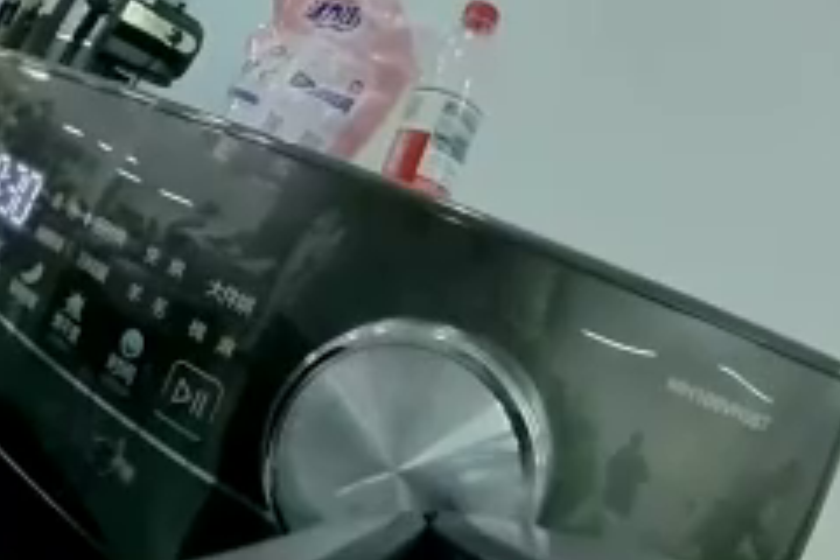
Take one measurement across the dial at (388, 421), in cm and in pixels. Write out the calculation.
Real span ≈ 6.8 cm
Edges: (272, 425), (545, 417)
Apparent span = √((545 - 272)² + (425 - 417)²) = 273 px
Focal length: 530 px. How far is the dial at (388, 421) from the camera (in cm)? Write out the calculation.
Distance from the camera = focal length × real span / apparent span = 530 × 6.8 / 273 = 13.2 cm
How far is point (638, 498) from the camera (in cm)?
11.6
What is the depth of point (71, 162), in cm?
16.5
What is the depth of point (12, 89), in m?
0.183
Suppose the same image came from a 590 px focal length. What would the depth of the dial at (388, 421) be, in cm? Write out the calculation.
Distance from the camera = focal length × real span / apparent span = 590 × 6.8 / 273 = 14.7 cm
